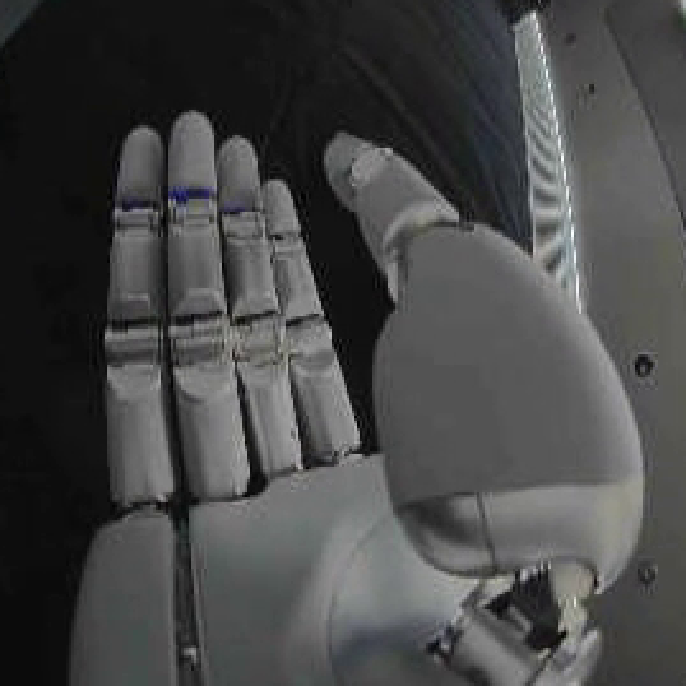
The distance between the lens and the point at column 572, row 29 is 162 cm.
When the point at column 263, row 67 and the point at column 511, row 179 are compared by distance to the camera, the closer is the point at column 263, row 67.
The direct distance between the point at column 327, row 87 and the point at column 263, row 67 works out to 19 cm.
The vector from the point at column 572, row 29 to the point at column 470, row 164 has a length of 165 cm.
